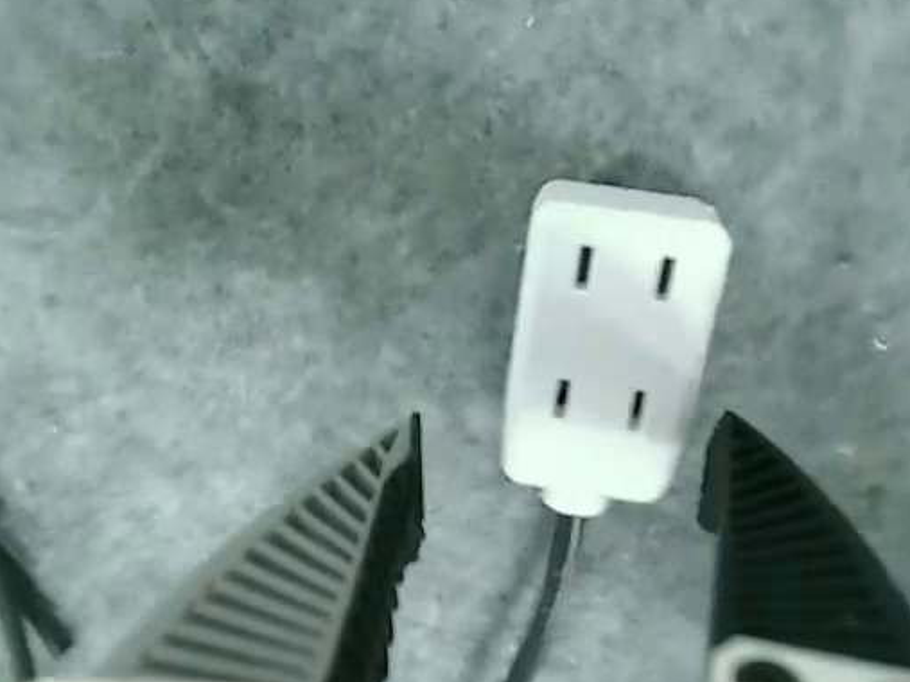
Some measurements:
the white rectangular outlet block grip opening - 2.9 cm
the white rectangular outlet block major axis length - 5.4 cm
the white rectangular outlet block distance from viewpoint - 12.0 cm
